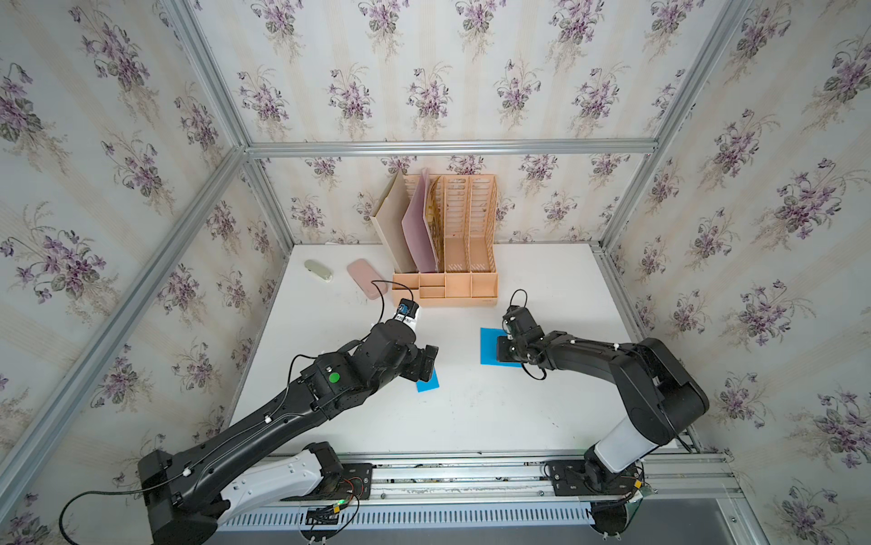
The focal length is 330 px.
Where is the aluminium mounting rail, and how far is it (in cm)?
(459, 478), 76.5 cm
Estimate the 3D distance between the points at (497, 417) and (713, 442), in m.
0.528
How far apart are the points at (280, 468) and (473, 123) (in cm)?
93.5
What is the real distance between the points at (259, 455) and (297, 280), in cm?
76.9
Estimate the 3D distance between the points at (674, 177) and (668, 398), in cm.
74.2
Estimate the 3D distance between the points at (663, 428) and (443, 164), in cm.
86.9
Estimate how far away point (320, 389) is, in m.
0.464
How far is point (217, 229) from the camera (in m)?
0.873
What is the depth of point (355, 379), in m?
0.490
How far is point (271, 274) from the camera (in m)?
1.135
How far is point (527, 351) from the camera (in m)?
0.713
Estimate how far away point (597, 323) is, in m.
1.019
